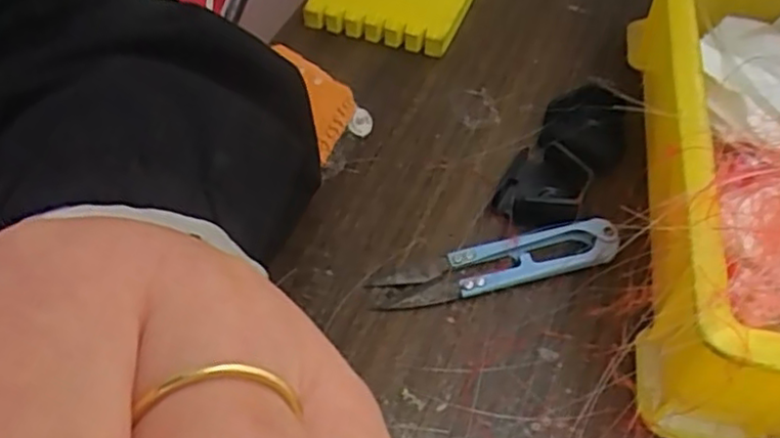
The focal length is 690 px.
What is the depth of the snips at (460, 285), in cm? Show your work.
Opposite edges: (375, 303), (619, 241)
True size ≈ 10.2 cm
Apparent size = √((619 − 375)² + (303 − 241)²) = 252 px
Depth = focal length × true size ÷ apparent size = 690 × 10.2 ÷ 252 = 27.9 cm
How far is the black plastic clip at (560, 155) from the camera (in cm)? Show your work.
Opposite edges: (611, 89), (523, 227)
True size ≈ 7.3 cm
Apparent size = √((611 − 523)² + (227 − 89)²) = 164 px
Depth = focal length × true size ÷ apparent size = 690 × 7.3 ÷ 164 = 30.7 cm
